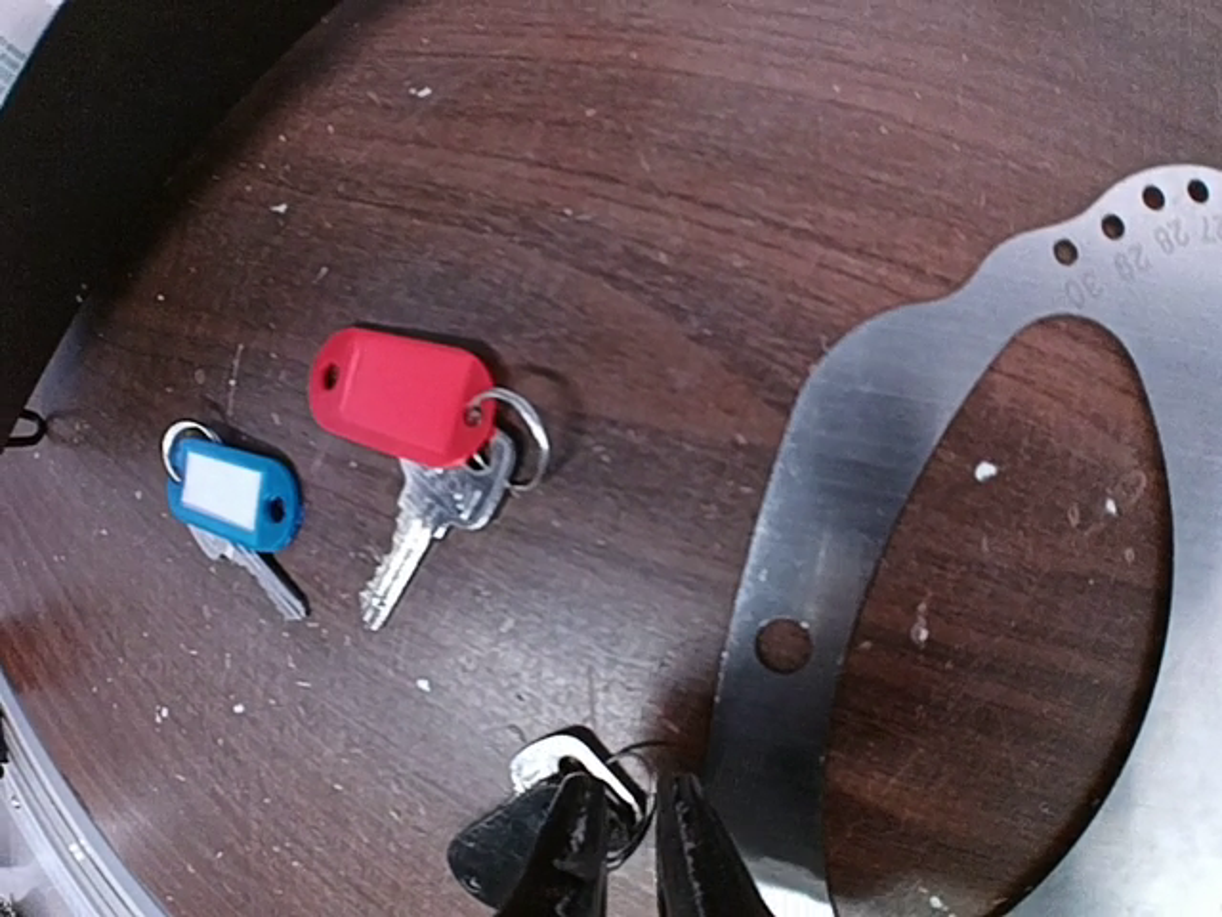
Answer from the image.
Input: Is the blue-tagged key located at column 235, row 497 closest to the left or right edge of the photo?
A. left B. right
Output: A
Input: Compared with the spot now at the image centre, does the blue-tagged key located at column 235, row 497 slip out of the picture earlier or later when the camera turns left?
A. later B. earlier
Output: A
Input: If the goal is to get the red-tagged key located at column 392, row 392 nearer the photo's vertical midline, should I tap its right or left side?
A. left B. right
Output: A
